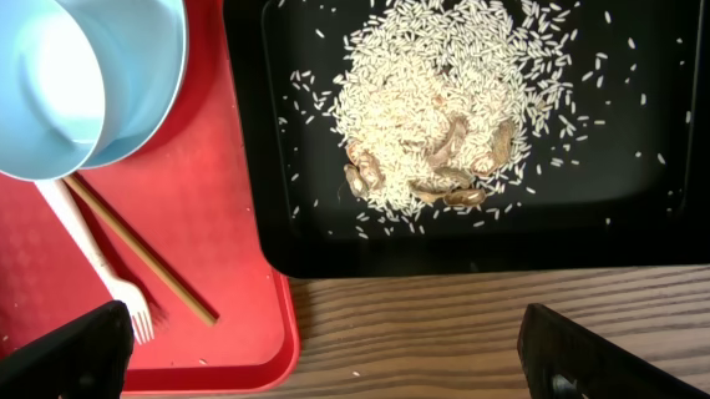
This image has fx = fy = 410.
Prompt: Please estimate how far the blue bowl at pixel column 14, row 64 lies ahead of the gripper tips along its pointing axis. Measure in m. Just the number.
Response: 0.217

Prompt: What's the forward offset of the black tray at pixel column 554, row 235 from the fingertips along the tool axis (m)? Just the number.
Response: 0.147

Prompt: What lateral correction lines the TCP up with the blue bowl at pixel column 14, row 64 (m)?
Response: left 0.222

Prompt: Align with the black tray at pixel column 554, row 235: left or right?
Response: right

